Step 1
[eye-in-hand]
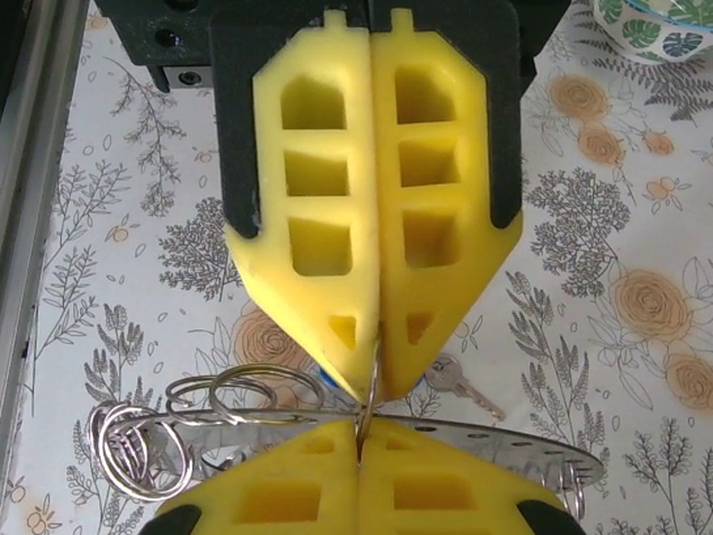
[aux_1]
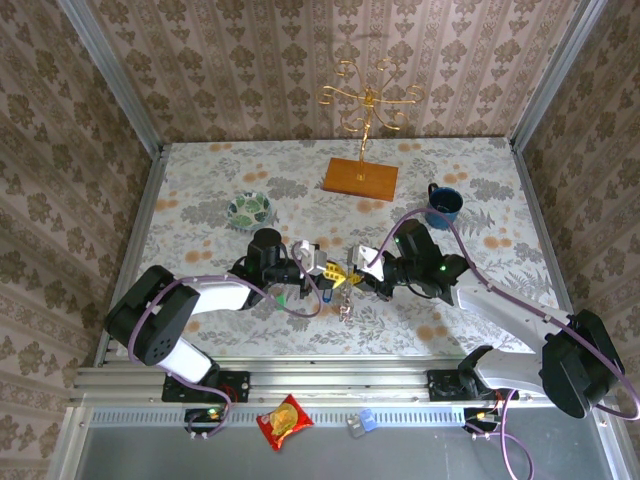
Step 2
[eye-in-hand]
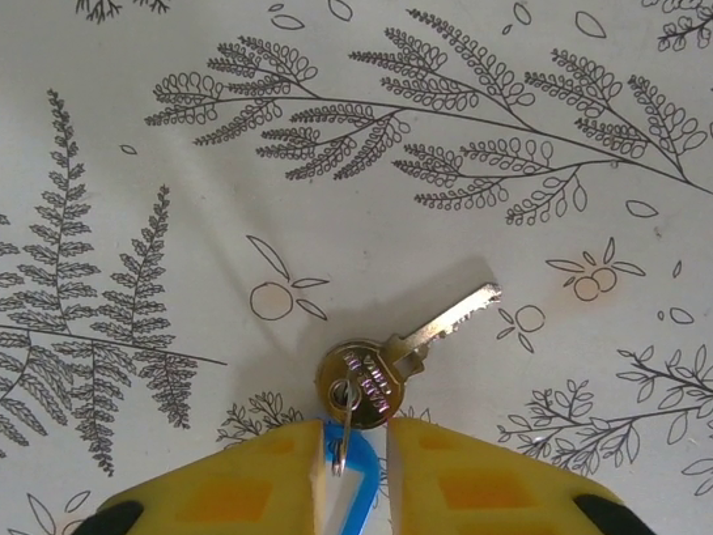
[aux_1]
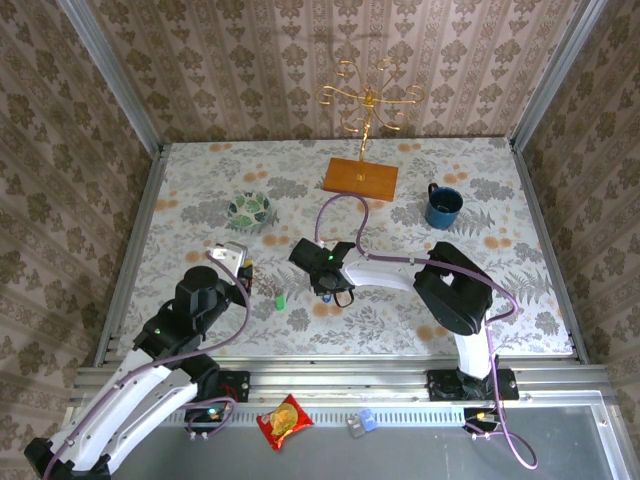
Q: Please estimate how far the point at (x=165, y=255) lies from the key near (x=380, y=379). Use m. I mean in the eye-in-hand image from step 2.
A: 0.049m.
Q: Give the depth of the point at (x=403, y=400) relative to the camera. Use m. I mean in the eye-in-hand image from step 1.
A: 0.236m.
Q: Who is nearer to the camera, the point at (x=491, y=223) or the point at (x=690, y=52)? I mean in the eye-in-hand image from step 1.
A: The point at (x=491, y=223).
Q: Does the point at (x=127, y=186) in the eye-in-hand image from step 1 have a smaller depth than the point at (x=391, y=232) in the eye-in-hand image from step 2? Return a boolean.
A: False
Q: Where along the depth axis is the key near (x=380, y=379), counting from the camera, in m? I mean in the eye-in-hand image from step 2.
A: 0.103m.
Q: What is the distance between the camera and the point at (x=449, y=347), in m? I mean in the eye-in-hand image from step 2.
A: 0.104m.
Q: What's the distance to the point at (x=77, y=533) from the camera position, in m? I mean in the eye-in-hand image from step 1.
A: 0.202m.
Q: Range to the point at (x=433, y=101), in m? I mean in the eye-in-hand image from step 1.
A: 0.088m.
